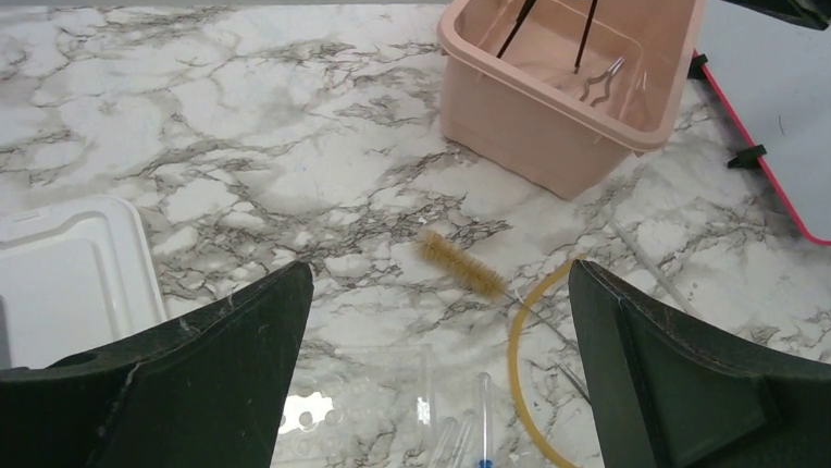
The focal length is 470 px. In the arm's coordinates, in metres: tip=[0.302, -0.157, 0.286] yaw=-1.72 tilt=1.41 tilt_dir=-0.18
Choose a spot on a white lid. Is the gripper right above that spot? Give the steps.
White lid: pixel (82, 299)
Where the gripper would land: (377, 404)
Gap right in the picture ≈ -0.226 m
Gap up in the picture ≈ 0.064 m
Picture right, in the arm's axes = (cos(yaw), sin(yaw)) = (cos(-1.72), sin(-1.72)) = (-0.149, -0.989)
Picture up, in the arm's axes = (-sin(yaw), cos(yaw)) = (0.989, -0.149)
Move = gap right × picture right + gap up × picture up = -0.226 × (-0.149, -0.989) + 0.064 × (0.989, -0.149) = (0.097, 0.214) m
Goal = tip + move = (0.302, -0.157) + (0.097, 0.214) = (0.399, 0.057) m
Length of the move = √(0.097² + 0.214²) = 0.235 m
Lined up (within 0.02 m)? 0.235 ≥ 0.02, so no
